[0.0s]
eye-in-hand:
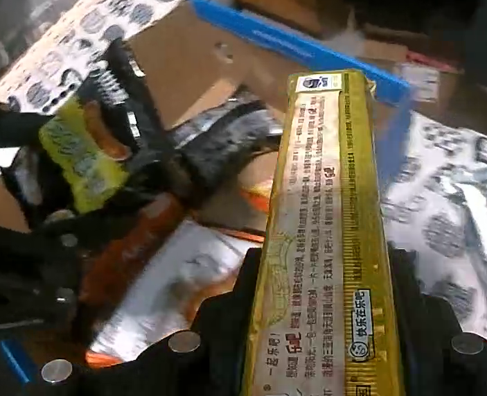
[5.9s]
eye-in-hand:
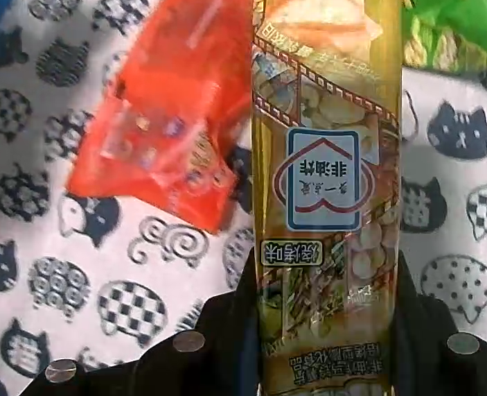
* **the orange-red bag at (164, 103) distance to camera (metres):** 0.215
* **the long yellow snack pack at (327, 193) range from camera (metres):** 0.093
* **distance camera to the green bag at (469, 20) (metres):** 0.174
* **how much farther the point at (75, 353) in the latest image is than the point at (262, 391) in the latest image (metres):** 0.131
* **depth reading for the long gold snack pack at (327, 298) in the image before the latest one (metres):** 0.091
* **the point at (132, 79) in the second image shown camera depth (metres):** 0.232
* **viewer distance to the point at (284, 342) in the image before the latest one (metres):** 0.085
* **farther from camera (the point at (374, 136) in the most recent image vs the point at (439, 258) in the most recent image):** point at (439, 258) in the most recent image
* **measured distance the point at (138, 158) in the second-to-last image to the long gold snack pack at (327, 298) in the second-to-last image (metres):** 0.123
